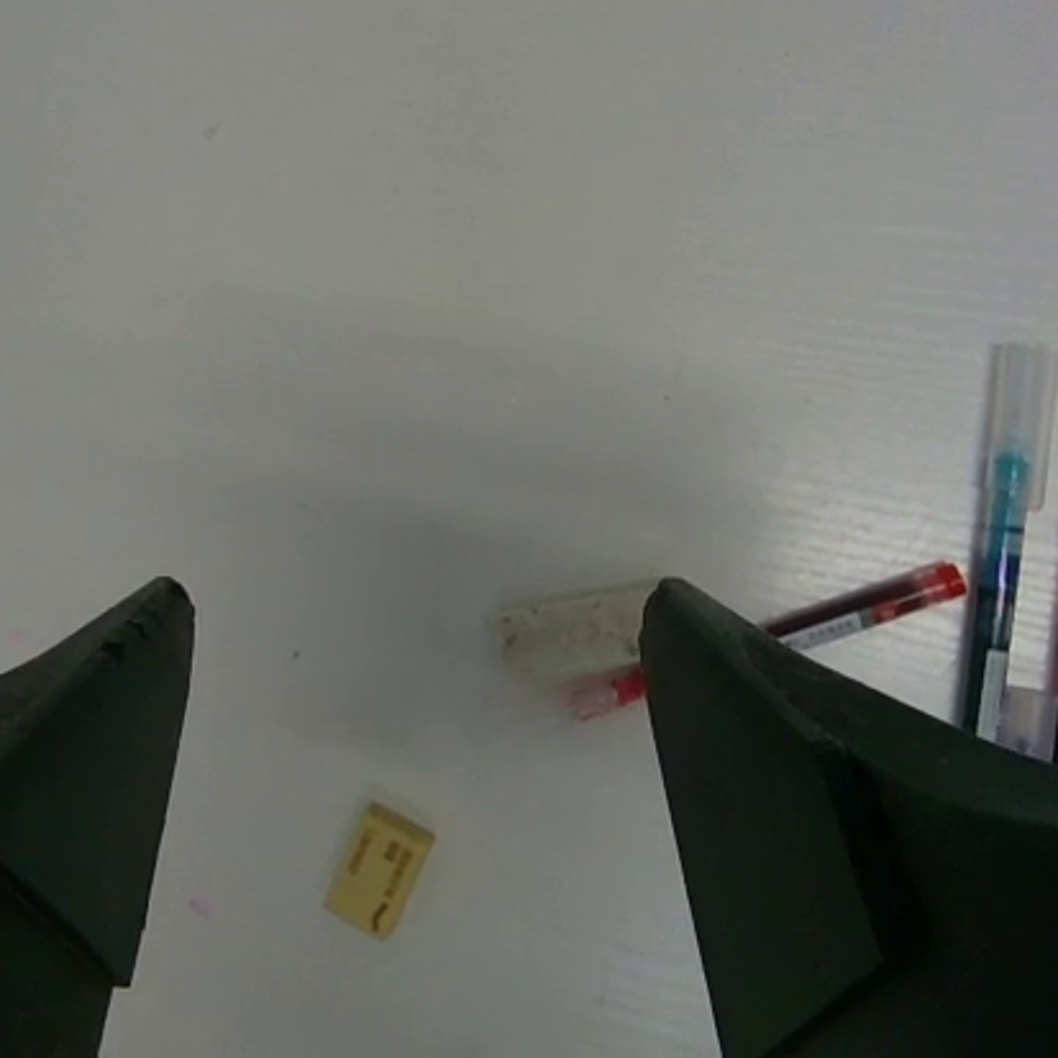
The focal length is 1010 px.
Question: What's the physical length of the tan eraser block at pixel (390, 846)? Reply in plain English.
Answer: It's 0.03 m long.

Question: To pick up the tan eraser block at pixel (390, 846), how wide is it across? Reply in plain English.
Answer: My estimate is 0.02 m.

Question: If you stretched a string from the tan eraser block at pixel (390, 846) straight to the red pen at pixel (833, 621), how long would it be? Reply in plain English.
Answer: Around 0.14 m.

